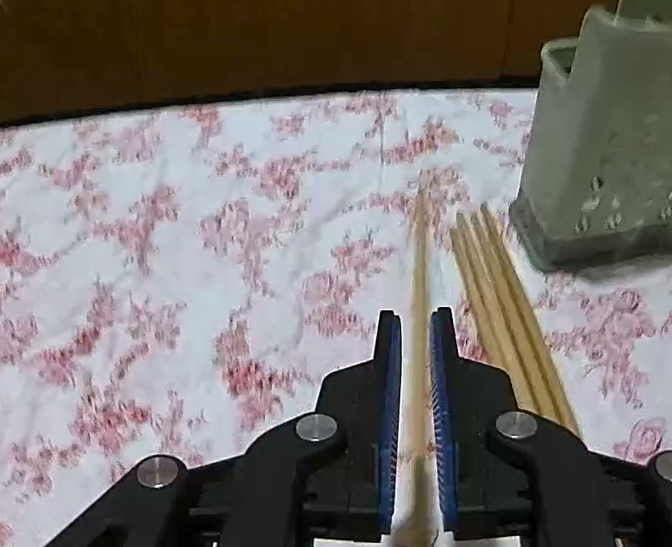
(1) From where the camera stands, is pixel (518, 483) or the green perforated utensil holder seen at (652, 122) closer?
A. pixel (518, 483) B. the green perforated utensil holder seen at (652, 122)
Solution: A.
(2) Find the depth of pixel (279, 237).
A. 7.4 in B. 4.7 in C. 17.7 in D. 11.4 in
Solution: D.
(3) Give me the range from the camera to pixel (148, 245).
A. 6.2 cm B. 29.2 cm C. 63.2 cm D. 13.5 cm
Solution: B.
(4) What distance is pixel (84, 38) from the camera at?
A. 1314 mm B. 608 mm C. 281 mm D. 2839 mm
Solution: A.
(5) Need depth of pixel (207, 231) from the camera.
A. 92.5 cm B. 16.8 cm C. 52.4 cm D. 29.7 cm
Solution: D.
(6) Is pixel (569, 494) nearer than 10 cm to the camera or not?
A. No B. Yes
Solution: B.
